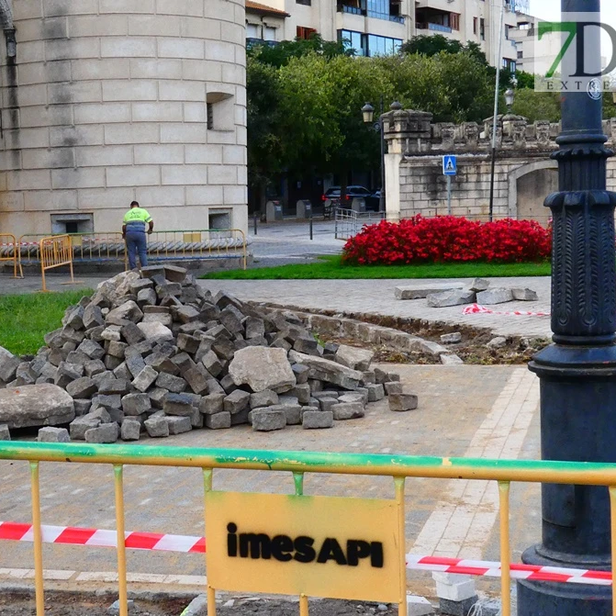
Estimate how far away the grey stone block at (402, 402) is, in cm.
939.1
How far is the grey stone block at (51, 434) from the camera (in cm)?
832.8
